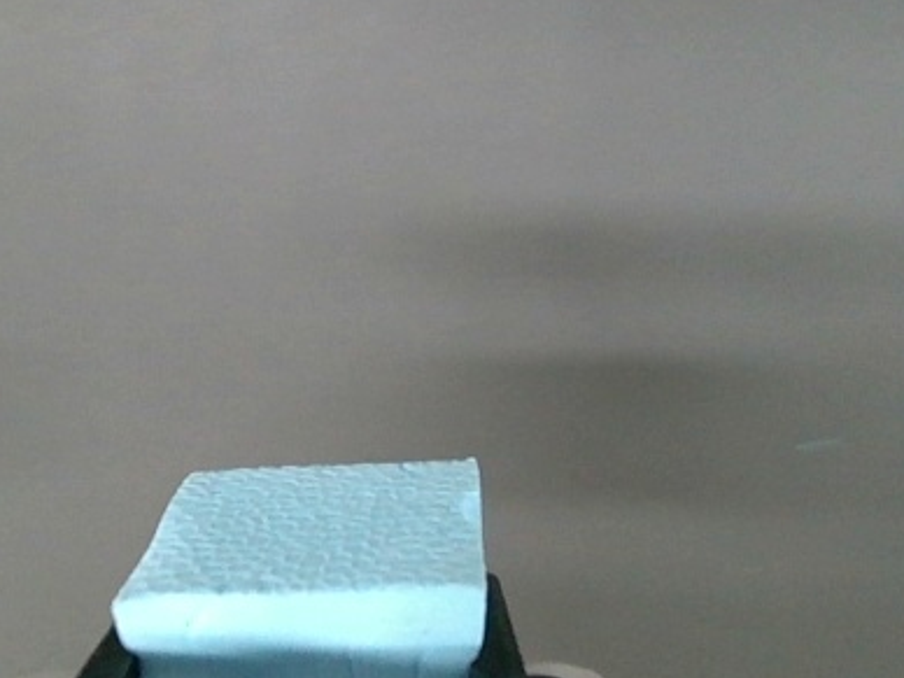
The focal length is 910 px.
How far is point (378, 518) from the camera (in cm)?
14.9
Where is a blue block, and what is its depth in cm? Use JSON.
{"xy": [301, 611], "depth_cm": 12.7}
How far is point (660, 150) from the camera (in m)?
0.411
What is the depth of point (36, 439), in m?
0.466
